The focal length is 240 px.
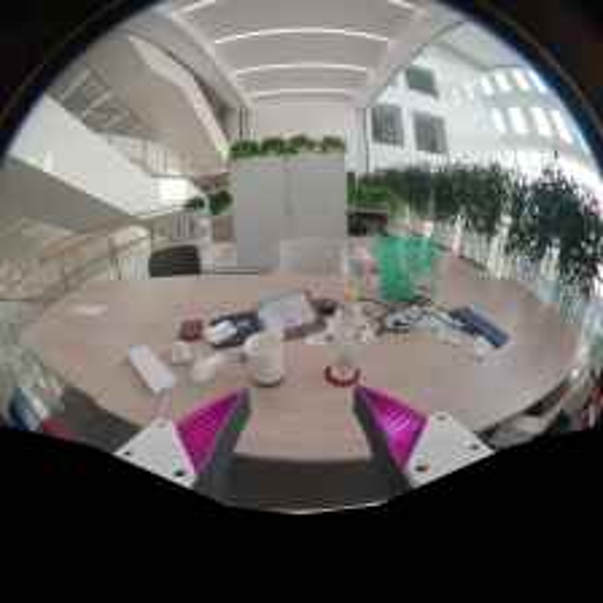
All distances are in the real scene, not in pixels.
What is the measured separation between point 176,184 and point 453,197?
571.0 centimetres

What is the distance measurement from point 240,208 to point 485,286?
9.758 ft

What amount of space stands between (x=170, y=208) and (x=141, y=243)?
109.4 cm

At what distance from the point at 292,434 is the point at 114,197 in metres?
4.328

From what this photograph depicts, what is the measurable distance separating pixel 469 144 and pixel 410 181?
2147 mm

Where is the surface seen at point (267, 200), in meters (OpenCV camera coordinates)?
(-0.454, -1.344, 2.959)

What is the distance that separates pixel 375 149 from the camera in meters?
6.459

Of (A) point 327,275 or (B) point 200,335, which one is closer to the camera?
(B) point 200,335

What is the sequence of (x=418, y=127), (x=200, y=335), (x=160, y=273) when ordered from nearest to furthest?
(x=200, y=335)
(x=160, y=273)
(x=418, y=127)

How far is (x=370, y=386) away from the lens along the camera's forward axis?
1.709 ft

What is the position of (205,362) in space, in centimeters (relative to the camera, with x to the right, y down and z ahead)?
(-24.5, 15.8, 55.4)

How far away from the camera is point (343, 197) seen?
2.907 metres

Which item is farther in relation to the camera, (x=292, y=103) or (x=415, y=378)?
(x=292, y=103)

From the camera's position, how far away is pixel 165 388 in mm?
484

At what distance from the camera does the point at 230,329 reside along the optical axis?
2.364 feet

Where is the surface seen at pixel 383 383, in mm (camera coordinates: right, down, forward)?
(199, 202, 525)

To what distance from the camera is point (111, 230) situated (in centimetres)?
289.9

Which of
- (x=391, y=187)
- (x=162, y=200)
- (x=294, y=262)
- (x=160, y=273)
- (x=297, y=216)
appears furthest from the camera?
(x=391, y=187)

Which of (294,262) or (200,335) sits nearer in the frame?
(200,335)

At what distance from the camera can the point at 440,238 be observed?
3514 millimetres

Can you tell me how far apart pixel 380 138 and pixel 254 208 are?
6166mm

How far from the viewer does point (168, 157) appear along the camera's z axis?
4.023 m

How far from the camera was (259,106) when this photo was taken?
6204 mm
